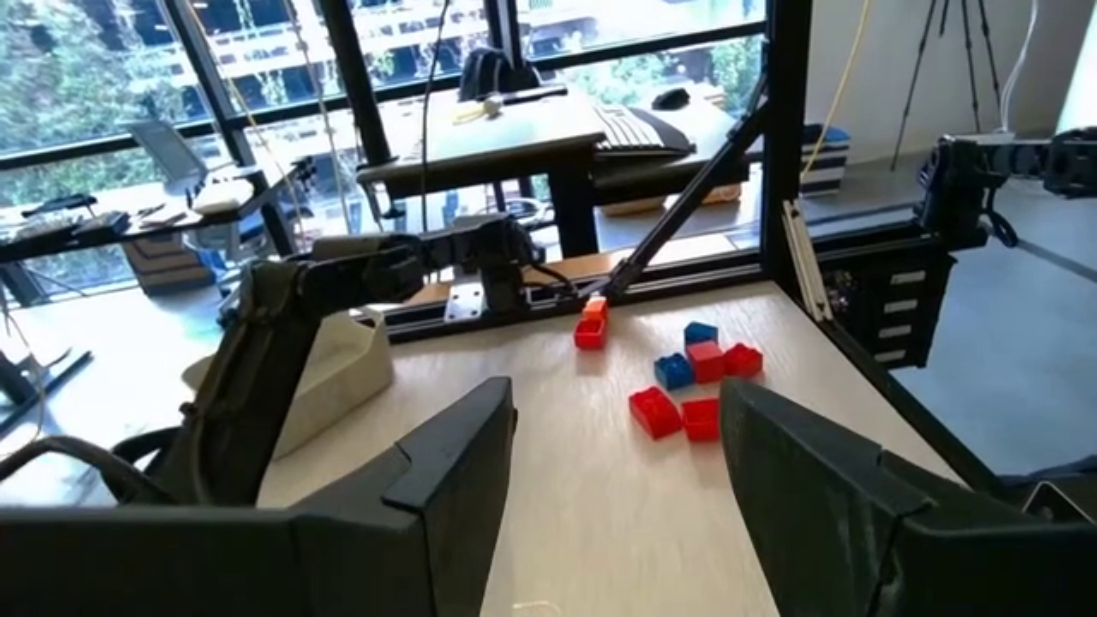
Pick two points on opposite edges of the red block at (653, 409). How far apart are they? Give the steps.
True size ≈ 4.5 cm
Opposite edges: (644, 392), (666, 435)
Size in pixels = √((666 - 644)² + (435 - 392)²) = 48 px
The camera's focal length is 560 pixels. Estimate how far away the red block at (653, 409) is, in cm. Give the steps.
Distance from the camera = focal length · true size / size in pixels = 560 · 4.5 / 48 = 52.5 cm
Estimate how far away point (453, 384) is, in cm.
63.7
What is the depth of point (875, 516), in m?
0.061
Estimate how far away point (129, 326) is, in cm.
309.5
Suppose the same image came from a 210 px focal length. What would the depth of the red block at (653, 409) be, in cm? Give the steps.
Distance from the camera = focal length · true size / size in pixels = 210 · 4.5 / 48 = 19.7 cm
